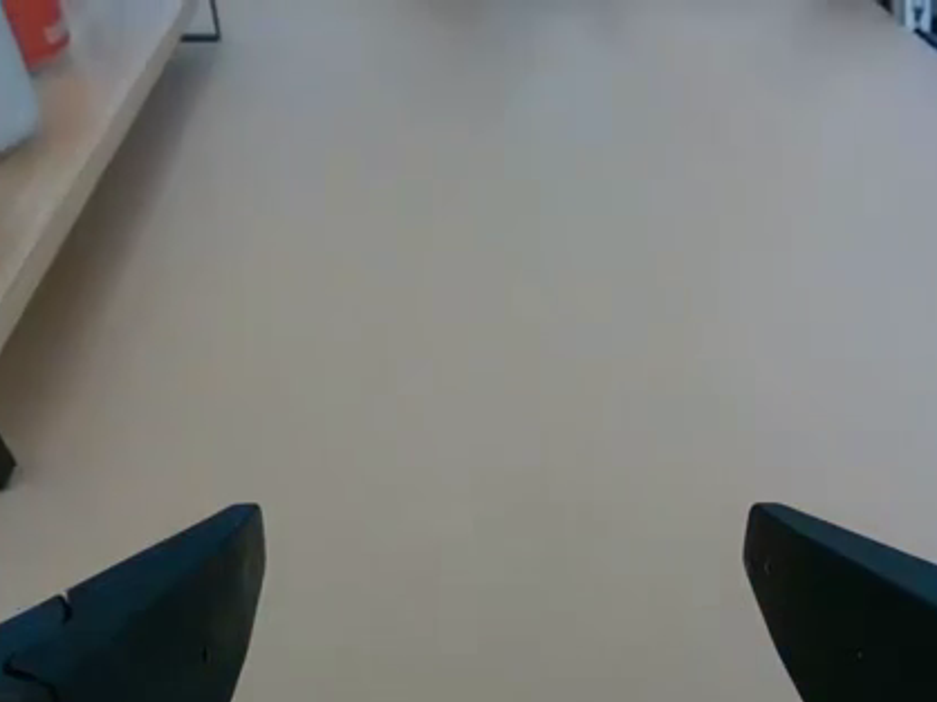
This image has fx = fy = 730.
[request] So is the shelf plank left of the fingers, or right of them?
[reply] left
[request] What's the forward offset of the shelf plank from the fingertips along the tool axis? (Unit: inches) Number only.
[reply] 9.1
